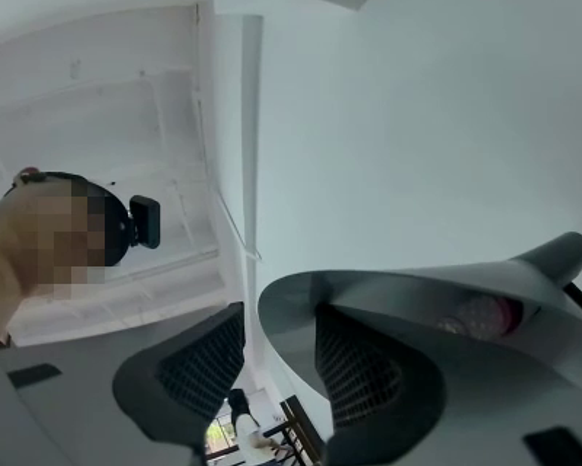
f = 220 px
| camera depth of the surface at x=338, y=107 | 41.3 centimeters. |
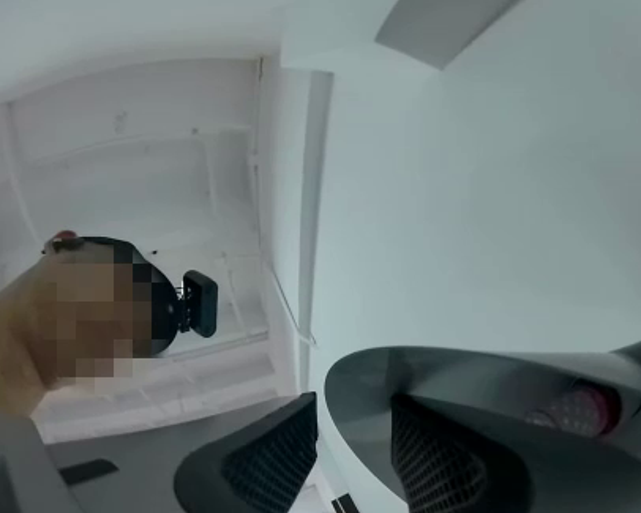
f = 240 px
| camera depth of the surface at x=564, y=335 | 19.3 centimeters. |
